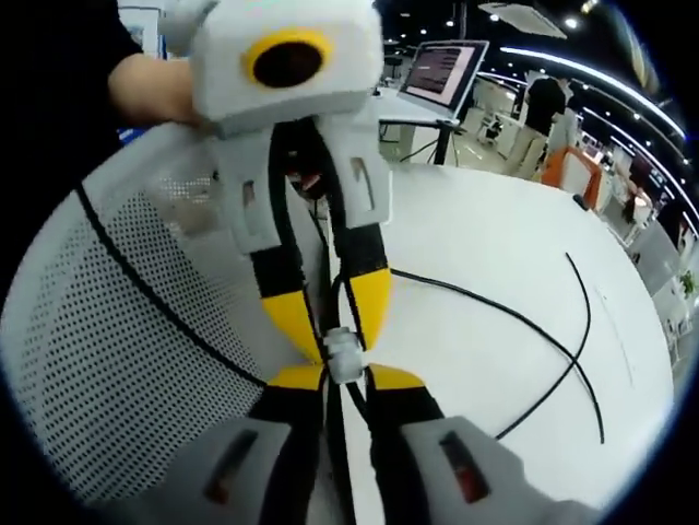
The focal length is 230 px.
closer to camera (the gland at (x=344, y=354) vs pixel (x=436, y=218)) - the gland at (x=344, y=354)
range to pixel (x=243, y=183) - 9 cm
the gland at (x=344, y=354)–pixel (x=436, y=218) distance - 35 cm
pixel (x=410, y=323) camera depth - 25 cm
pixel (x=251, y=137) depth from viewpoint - 9 cm
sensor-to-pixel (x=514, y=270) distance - 31 cm
